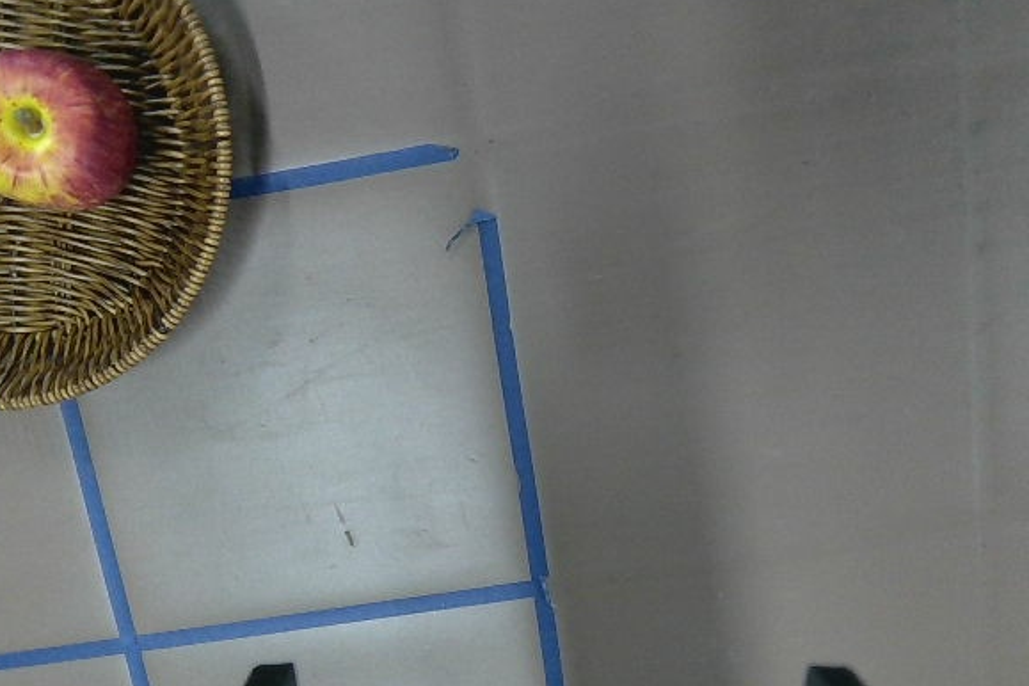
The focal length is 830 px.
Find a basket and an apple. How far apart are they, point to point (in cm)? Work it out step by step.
Basket: at (23, 306), depth ≈ 41.9 cm
Apple: at (47, 125), depth ≈ 34.5 cm
Gap in the image plane ≈ 8.3 cm
Depth gap = 41.9 − 34.5 = 7.4 cm
Straight-line distance = √(gap in the image plane² + depth gap²) = √(8.3² + 7.4²) = 11.1 cm
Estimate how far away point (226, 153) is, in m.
0.373
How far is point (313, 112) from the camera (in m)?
0.405
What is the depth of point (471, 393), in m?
0.432
